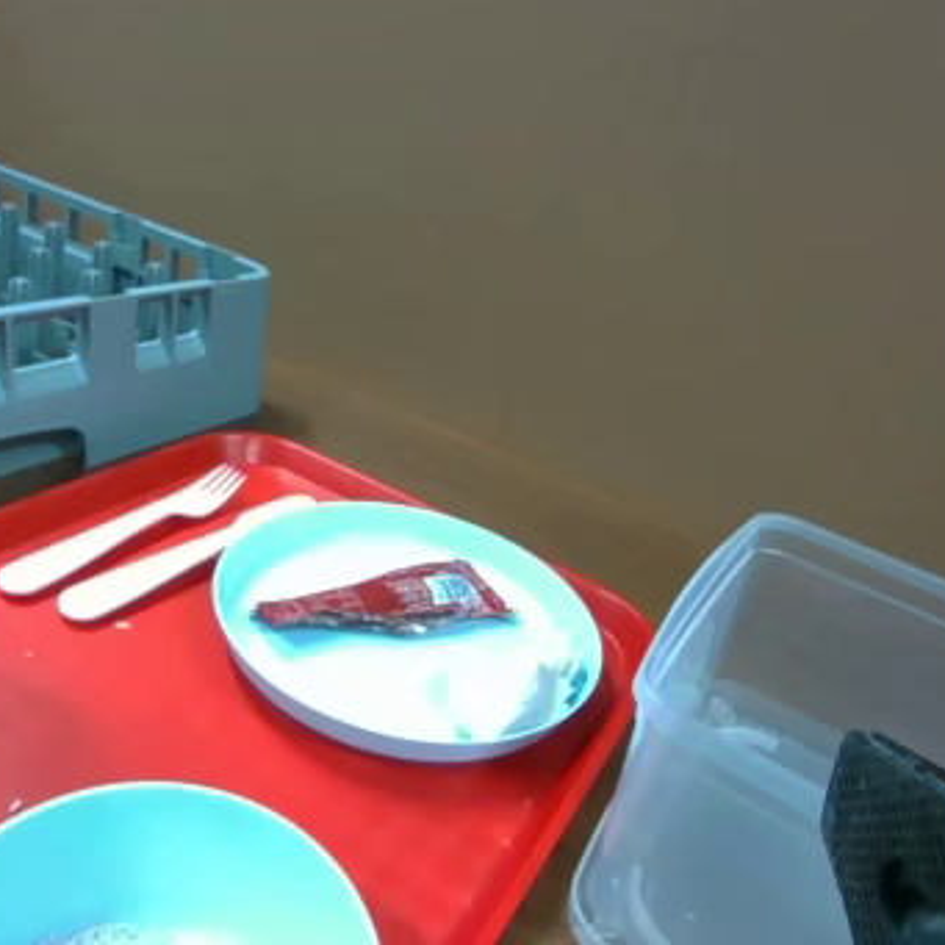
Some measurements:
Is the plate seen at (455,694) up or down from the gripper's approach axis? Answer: You'd move down.
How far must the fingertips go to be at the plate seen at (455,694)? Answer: It's 12.2in.
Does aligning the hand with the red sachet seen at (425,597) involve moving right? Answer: yes
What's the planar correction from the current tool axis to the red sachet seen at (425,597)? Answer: Move the gripper 0.5in right and 7.1in down.
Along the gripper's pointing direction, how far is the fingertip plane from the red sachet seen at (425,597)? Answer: Something like 11.7in.
